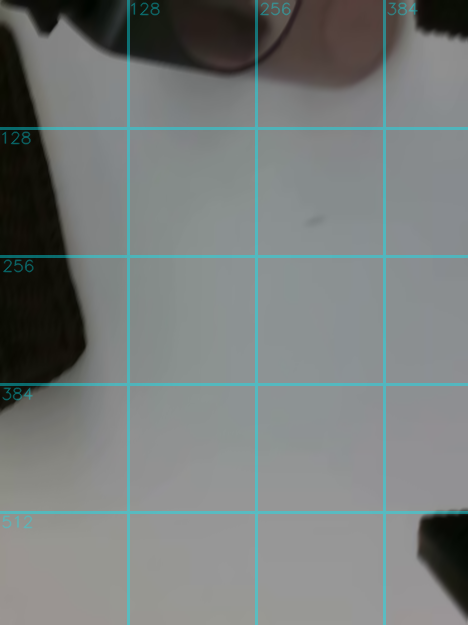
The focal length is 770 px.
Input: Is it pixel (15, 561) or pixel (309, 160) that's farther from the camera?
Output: pixel (15, 561)
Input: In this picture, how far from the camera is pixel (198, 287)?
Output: approximately 446 millimetres
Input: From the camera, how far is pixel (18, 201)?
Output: approximately 490 millimetres
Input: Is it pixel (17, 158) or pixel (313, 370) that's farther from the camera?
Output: pixel (17, 158)
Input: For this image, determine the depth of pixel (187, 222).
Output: approximately 448 millimetres
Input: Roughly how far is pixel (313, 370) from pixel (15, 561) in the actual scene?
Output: approximately 301 millimetres
